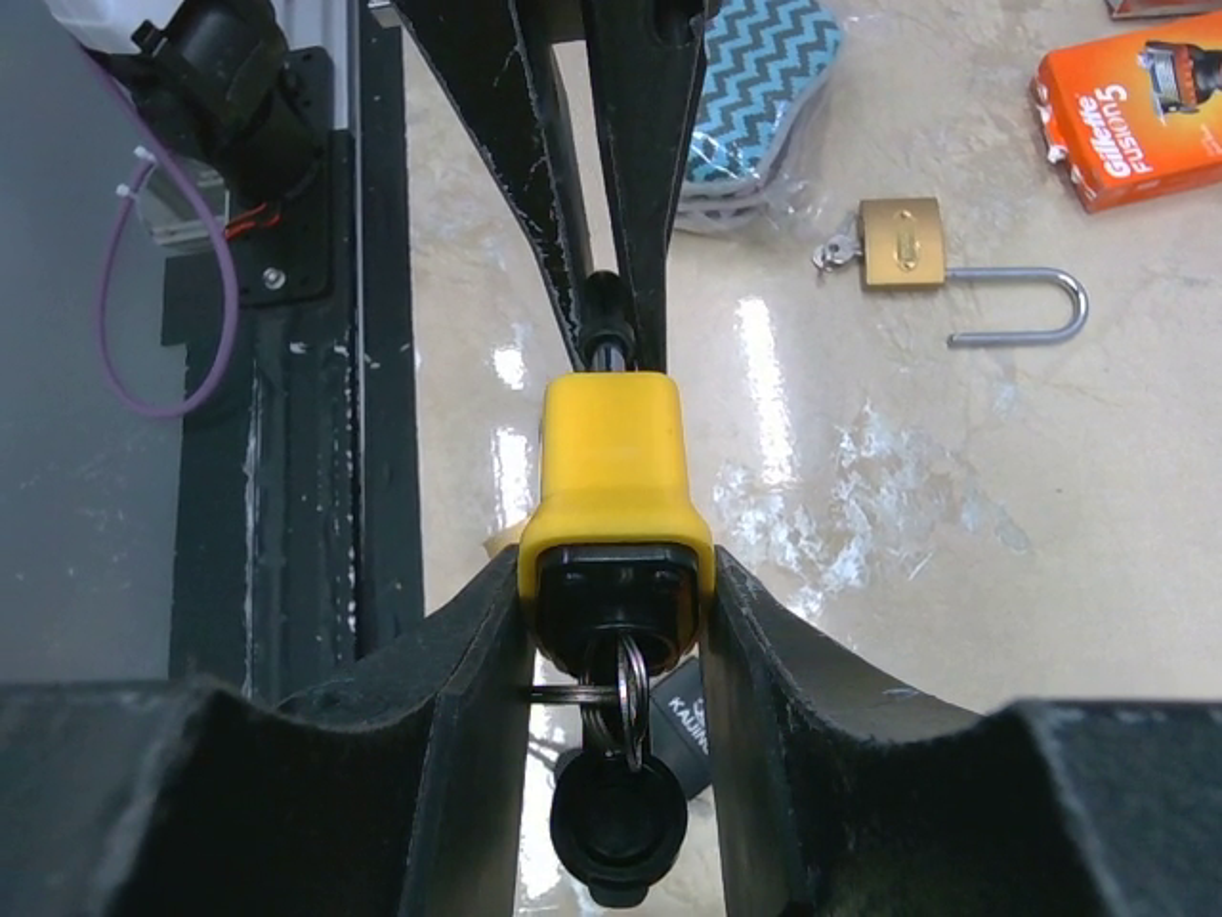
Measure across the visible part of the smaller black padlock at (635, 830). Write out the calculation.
Real size ≈ 2.1 cm
Edge pixels: (550, 825), (683, 834)
Size in pixels = √((683 − 550)² + (834 − 825)²) = 133 px
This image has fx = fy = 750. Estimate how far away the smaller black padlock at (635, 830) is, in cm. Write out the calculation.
Depth = focal length × real size / size in pixels = 750 × 2.1 / 133 = 11.8 cm
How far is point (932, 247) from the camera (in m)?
0.439
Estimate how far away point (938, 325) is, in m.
0.441
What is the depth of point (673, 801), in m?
0.120
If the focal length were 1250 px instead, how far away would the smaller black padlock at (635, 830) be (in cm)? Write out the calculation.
Depth = focal length × real size / size in pixels = 1250 × 2.1 / 133 = 19.7 cm
